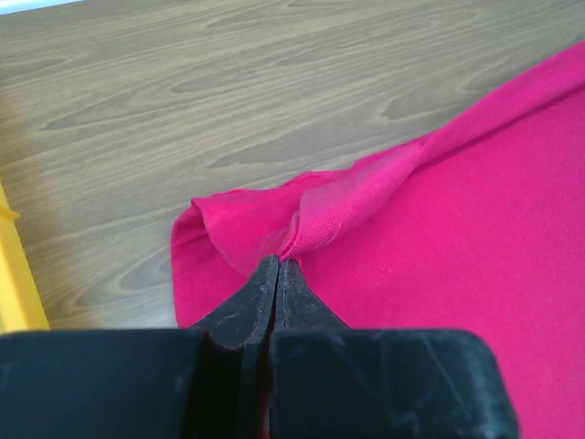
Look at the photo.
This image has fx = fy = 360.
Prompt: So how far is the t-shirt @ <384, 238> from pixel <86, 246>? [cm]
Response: 26.0 centimeters.

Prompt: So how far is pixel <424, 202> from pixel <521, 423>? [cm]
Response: 20.4 centimeters.

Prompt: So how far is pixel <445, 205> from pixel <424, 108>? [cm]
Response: 11.5 centimeters.

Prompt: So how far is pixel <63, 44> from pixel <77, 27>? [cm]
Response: 2.4 centimeters.

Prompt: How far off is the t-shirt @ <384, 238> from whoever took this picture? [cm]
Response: 33.1 centimeters.

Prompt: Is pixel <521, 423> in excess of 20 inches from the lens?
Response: No.

